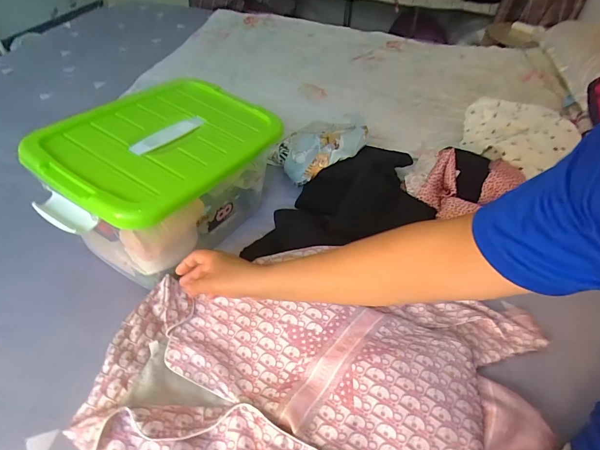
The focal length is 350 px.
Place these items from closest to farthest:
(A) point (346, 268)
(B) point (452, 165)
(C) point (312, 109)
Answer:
(A) point (346, 268) < (B) point (452, 165) < (C) point (312, 109)

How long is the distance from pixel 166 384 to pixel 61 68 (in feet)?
3.343

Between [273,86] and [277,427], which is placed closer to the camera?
[277,427]

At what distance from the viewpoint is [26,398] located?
432mm

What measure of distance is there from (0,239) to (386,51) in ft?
4.512

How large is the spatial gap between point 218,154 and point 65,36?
43.66 inches

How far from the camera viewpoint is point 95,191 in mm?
425

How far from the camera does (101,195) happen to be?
16.45 inches

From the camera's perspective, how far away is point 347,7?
2343 millimetres

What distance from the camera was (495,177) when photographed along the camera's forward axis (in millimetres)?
695

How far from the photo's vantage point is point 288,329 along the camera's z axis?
48.5cm

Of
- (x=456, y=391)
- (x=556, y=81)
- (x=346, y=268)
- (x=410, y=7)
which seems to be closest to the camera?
(x=346, y=268)

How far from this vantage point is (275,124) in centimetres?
60.5

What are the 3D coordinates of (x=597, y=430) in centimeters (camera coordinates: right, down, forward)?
(32.0, 22.1, 37.6)

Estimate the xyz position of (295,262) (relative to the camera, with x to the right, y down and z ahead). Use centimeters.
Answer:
(-0.5, 4.6, 43.2)

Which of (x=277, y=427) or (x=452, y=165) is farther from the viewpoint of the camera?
(x=452, y=165)

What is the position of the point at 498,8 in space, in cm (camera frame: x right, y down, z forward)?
(113.4, -123.4, 201.5)

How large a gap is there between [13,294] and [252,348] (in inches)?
14.36

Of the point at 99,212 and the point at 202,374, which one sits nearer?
the point at 99,212

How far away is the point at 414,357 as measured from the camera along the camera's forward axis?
1.503 ft

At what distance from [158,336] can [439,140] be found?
32.47 inches

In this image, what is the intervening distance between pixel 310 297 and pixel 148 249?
0.786 feet

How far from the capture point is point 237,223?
658 mm
